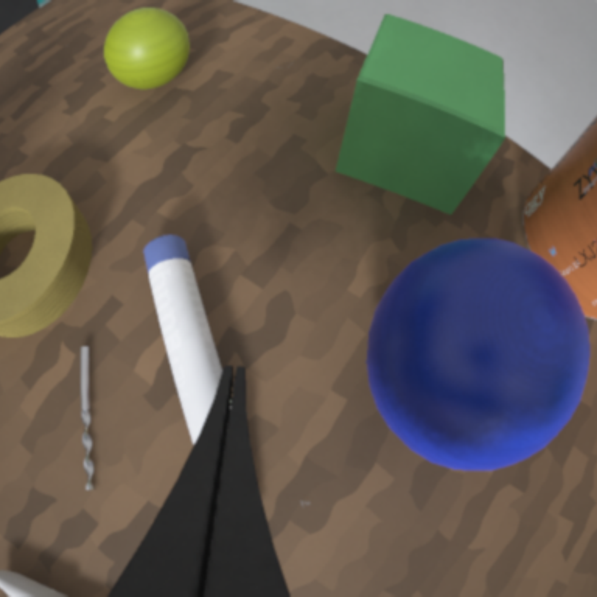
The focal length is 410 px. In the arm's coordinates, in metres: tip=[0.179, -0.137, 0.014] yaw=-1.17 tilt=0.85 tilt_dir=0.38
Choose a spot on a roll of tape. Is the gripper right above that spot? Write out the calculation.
Roll of tape: at (42, 271)
Spot straight below the gripper: (240, 386)
Error right in the picture ≈ -0.072 m
Error up in the picture ≈ 0.034 m
Picture right, in the arm's axes = (cos(yaw), sin(yaw)) = (cos(-1.17), sin(-1.17)) = (0.390, -0.921)
Picture up, in the arm's axes = (-sin(yaw), cos(yaw)) = (0.921, 0.390)
Move = error right × picture right + error up × picture up = -0.072 × (0.390, -0.921) + 0.034 × (0.921, 0.390) = (0.003, 0.080) m
New position = tip + move = (0.179, -0.137) + (0.003, 0.080) = (0.182, -0.057) m
Distance to move = √(0.003² + 0.080²) = 0.080 m
Lined up (within 0.02 m)? 0.080 ≥ 0.02, so no
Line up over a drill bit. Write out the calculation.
Drill bit: at (86, 414)
Spot straight below the gripper: (240, 386)
Error right in the picture ≈ -0.054 m
Error up in the picture ≈ -0.013 m
Picture right, in the arm's axes = (cos(yaw), sin(yaw)) = (cos(-1.17), sin(-1.17)) = (0.390, -0.921)
Picture up, in the arm's axes = (-sin(yaw), cos(yaw)) = (0.921, 0.390)
Move = error right × picture right + error up × picture up = -0.054 × (0.390, -0.921) + (-0.013) × (0.921, 0.390) = (-0.033, 0.045) m
New position = tip + move = (0.179, -0.137) + (-0.033, 0.045) = (0.146, -0.092) m
Distance to move = √((-0.033)² + 0.045²) = 0.056 m
Lined up already (within 0.02 m)? 0.056 ≥ 0.02, so no
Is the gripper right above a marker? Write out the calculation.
Marker: at (184, 328)
Spot straight below the gripper: (240, 386)
Error right in the picture ≈ -0.018 m
Error up in the picture ≈ 0.016 m
Picture right, in the arm's axes = (cos(yaw), sin(yaw)) = (cos(-1.17), sin(-1.17)) = (0.390, -0.921)
Picture up, in the arm's axes = (-sin(yaw), cos(yaw)) = (0.921, 0.390)
Move = error right × picture right + error up × picture up = -0.018 × (0.390, -0.921) + 0.016 × (0.921, 0.390) = (0.008, 0.023) m
New position = tip + move = (0.179, -0.137) + (0.008, 0.023) = (0.187, -0.114) m
Distance to move = √(0.008² + 0.023²) = 0.024 m
Lined up (within 0.02 m)? 0.024 ≥ 0.02, so no
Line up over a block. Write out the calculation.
Block: at (423, 114)
Spot straight below the gripper: (240, 386)
Error right in the picture ≈ 0.059 m
Error up in the picture ≈ 0.081 m
Picture right, in the arm's axes = (cos(yaw), sin(yaw)) = (cos(-1.17), sin(-1.17)) = (0.390, -0.921)
Picture up, in the arm's axes = (-sin(yaw), cos(yaw)) = (0.921, 0.390)
Move = error right × picture right + error up × picture up = 0.059 × (0.390, -0.921) + 0.081 × (0.921, 0.390) = (0.098, -0.023) m
New position = tip + move = (0.179, -0.137) + (0.098, -0.023) = (0.277, -0.160) m
Distance to move = √(0.098² + (-0.023)²) = 0.101 m
Lined up already (within 0.02 m)? 0.101 ≥ 0.02, so no
